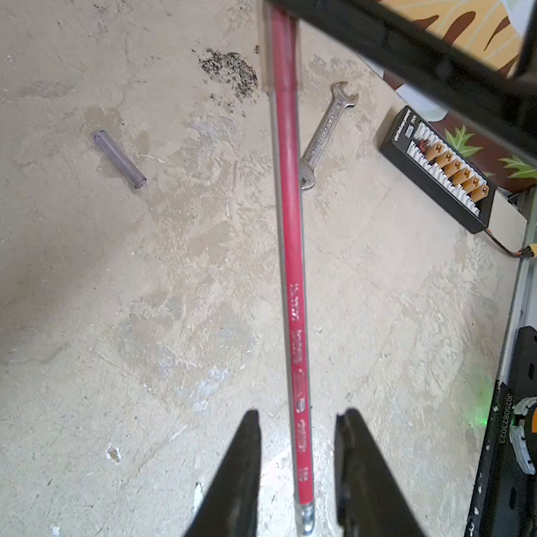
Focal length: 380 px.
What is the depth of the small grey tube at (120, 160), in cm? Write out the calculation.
Actual size ≈ 4.9 cm
Edge pixels: (96, 132), (142, 186)
Size in the image = √((142 - 96)² + (186 - 132)²) = 71 px
Distance = focal length × actual size / size in the image = 380 × 4.9 / 71 = 26.2 cm
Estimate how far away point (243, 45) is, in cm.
38.1
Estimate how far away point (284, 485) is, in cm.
24.9
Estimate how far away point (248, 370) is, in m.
0.266
